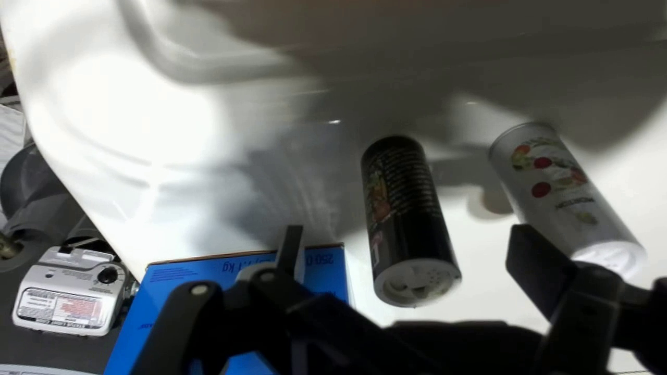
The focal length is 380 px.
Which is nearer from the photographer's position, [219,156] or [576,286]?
[576,286]

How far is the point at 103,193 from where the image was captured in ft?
0.84

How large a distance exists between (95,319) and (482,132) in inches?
21.73

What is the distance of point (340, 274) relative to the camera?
27.1cm

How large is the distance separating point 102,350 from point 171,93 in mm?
485

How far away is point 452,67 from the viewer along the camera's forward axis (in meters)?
0.20

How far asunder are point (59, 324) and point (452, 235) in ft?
1.73

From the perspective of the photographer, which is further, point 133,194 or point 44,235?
point 44,235

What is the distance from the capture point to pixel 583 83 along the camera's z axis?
0.689 feet

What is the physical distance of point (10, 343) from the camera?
51.8 centimetres

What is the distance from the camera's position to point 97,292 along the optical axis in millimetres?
523

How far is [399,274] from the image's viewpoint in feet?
0.55

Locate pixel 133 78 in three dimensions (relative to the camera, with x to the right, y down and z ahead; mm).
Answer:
(-109, -60, 205)

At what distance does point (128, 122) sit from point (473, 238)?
0.25m

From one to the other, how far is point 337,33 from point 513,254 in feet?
0.44

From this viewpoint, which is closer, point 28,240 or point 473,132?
point 473,132

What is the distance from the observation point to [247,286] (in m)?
0.11

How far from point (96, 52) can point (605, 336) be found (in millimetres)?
238

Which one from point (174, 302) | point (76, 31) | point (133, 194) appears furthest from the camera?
point (133, 194)

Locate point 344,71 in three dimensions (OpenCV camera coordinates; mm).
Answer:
(4, -64, 204)

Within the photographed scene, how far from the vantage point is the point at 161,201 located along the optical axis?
0.863 feet

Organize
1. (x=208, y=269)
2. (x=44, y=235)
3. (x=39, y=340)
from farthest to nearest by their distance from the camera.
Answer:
(x=44, y=235) > (x=39, y=340) > (x=208, y=269)

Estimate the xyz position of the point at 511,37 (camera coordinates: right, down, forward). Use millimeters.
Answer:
(90, -79, 197)
